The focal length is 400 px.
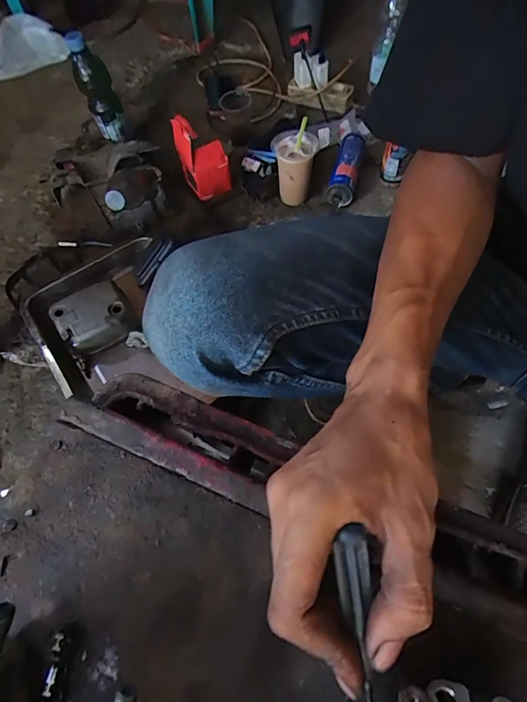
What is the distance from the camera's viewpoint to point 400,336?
25.5 cm

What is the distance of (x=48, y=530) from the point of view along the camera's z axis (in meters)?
0.298

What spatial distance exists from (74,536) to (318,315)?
0.790 feet

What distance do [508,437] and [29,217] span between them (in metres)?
0.941

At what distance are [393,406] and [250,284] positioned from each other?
0.385ft

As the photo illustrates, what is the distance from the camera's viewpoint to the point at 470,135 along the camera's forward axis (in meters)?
0.301

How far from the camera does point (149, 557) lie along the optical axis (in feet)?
0.933

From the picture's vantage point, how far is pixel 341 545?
188 millimetres

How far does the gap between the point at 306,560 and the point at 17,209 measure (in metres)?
0.915

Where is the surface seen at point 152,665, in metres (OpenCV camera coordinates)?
(-0.071, 0.202, 0.259)

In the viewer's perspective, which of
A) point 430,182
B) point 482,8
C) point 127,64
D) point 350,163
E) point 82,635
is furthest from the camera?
point 127,64

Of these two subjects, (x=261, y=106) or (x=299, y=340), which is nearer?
(x=299, y=340)

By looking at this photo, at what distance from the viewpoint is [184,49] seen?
105.9 centimetres

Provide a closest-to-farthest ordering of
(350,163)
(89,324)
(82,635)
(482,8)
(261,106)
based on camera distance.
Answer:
(482,8) → (82,635) → (89,324) → (350,163) → (261,106)

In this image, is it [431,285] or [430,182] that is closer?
[431,285]

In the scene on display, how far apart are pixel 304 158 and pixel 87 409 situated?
595mm

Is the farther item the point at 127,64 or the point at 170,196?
the point at 127,64

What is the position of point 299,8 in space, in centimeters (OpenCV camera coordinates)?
(9.0, -85.6, 99.4)

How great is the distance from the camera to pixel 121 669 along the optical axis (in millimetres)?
259

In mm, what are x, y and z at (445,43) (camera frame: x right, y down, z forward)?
(119, -202, 261)

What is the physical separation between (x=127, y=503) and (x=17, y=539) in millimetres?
83

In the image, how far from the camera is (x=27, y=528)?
0.982ft

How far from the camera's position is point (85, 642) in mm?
267
